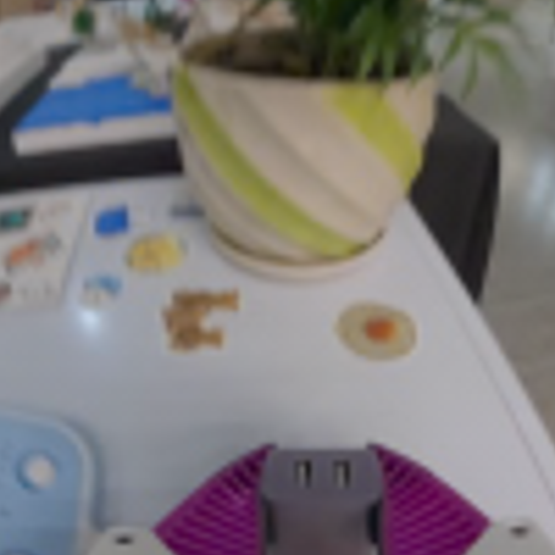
Depth to point (130, 280), please. Give it in meters. Roughly is fine. Answer in a sentence.
Answer:
It's 0.35 m away.
Depth to point (174, 535), please. Give it in meters. Roughly is fine. Answer in a sentence.
Answer:
It's 0.10 m away.
Depth to point (274, 141), please. Give it in meters. Roughly is fine. Answer in a sentence.
Answer:
It's 0.25 m away.
Depth to point (230, 47), please. Give it in meters. Roughly is fine. Answer in a sentence.
Answer:
It's 0.33 m away.
Depth to point (158, 230), please. Give it in meters. Roughly is fine. Answer in a sentence.
Answer:
It's 0.40 m away.
Depth to point (530, 513), please. Give it in meters. Roughly is fine. Answer in a sentence.
Answer:
It's 0.21 m away.
the depth at point (63, 402) in meters? Roughly is fine. Answer in a sentence.
Answer:
Its depth is about 0.26 m.
